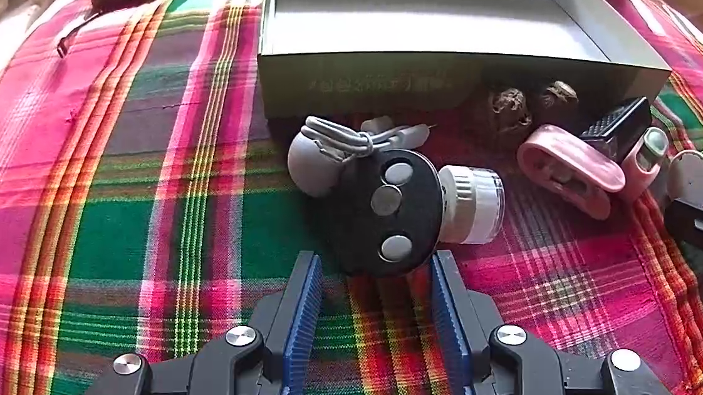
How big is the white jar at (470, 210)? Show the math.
Real size ≈ 2.6 cm
Opposite edges: (470, 168), (471, 244)
Apparent size = sqrt((471 - 470)^2 + (244 - 168)^2) = 76 px
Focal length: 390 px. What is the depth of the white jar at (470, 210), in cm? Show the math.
Distance = focal length * real size / apparent size = 390 * 2.6 / 76 = 13.3 cm
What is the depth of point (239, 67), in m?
0.198
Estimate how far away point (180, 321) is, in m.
0.111
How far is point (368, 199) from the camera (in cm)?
12.9
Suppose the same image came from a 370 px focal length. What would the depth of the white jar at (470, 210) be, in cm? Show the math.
Distance = focal length * real size / apparent size = 370 * 2.6 / 76 = 12.7 cm
